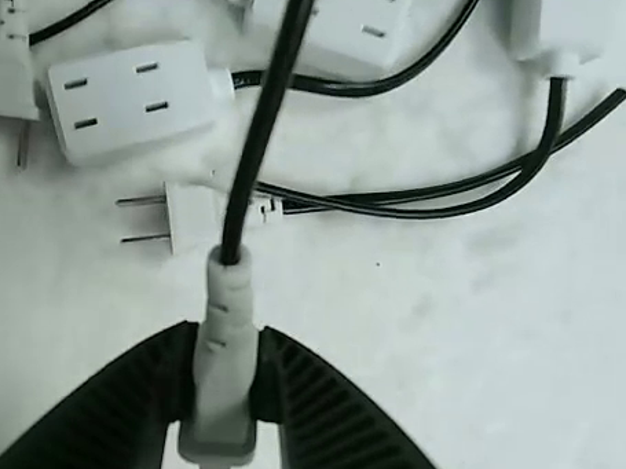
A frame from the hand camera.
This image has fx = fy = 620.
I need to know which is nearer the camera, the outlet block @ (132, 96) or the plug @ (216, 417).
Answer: the plug
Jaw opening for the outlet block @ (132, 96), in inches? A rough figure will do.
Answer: 1 inch
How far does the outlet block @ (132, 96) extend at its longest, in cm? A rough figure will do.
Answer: 6 centimetres
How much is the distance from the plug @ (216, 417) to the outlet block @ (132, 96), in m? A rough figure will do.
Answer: 0.11 metres
